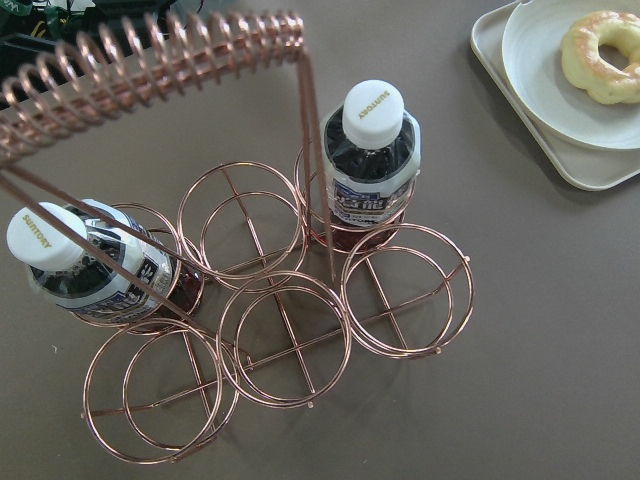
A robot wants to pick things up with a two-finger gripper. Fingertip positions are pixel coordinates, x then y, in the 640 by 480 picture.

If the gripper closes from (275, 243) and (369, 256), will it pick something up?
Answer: No

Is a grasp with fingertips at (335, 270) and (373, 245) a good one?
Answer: No

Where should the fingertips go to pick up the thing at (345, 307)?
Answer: [[324, 322], [363, 296]]

